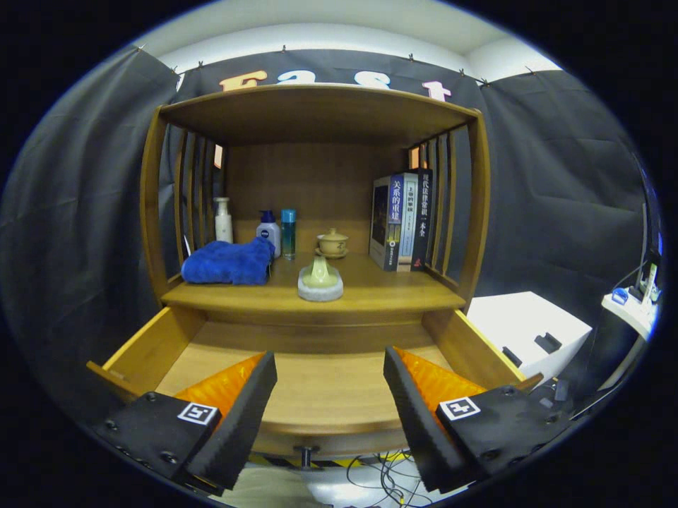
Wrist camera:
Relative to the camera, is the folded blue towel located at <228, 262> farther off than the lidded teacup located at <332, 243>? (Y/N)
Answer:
N.
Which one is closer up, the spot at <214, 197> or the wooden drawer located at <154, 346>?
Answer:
The wooden drawer located at <154, 346>.
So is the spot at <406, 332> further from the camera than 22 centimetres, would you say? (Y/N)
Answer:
Y.
